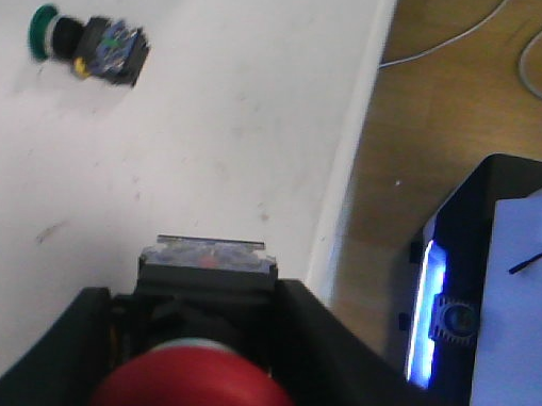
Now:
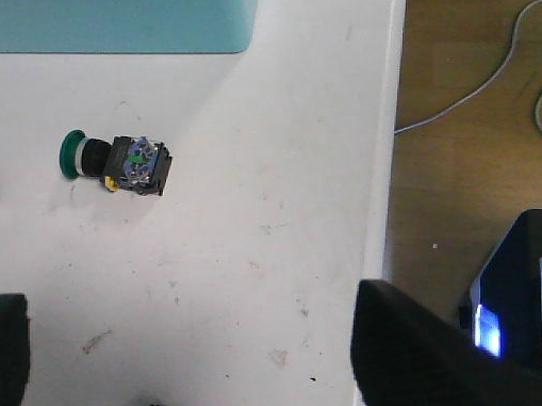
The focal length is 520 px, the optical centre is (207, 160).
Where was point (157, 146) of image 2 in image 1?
[134, 32]
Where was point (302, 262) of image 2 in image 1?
[270, 170]
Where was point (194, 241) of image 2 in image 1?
[162, 138]
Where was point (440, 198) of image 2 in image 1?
[412, 136]
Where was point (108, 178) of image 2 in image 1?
[78, 61]
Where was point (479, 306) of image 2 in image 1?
[431, 242]
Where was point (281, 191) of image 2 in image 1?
[258, 97]
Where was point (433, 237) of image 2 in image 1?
[398, 174]
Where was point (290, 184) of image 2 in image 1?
[267, 91]
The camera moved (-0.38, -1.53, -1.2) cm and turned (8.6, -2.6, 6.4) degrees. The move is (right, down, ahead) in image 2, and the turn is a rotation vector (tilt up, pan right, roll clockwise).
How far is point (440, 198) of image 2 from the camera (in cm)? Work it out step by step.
In image 1: (412, 136)
Lens distortion: small
Without the rotation = (412, 136) rotated by (-8.6, 2.6, -6.4) degrees = (440, 190)
Shift in y = 190 - 198 = -8 px, too small to triangulate
Estimated depth ≈ 106.8 cm
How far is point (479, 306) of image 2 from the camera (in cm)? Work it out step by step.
In image 1: (431, 242)
Lens distortion: small
Without the rotation = (431, 242) rotated by (-8.6, 2.6, -6.4) degrees = (480, 298)
Shift in y = 298 - 306 = -8 px, too small to triangulate
Estimated depth ≈ 88.3 cm
